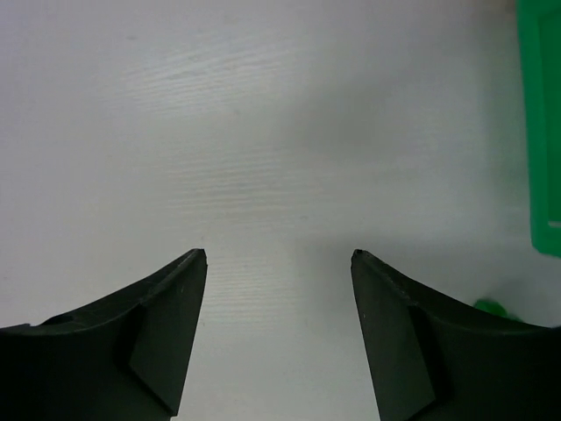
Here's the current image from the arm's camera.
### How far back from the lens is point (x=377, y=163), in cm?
20.7 centimeters.

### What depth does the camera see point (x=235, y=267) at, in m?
0.248 meters.

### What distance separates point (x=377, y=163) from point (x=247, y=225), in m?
0.095 meters.

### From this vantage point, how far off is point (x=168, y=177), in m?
0.247 meters.

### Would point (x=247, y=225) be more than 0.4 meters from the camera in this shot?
No.

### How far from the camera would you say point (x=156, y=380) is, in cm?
9.4 centimeters.

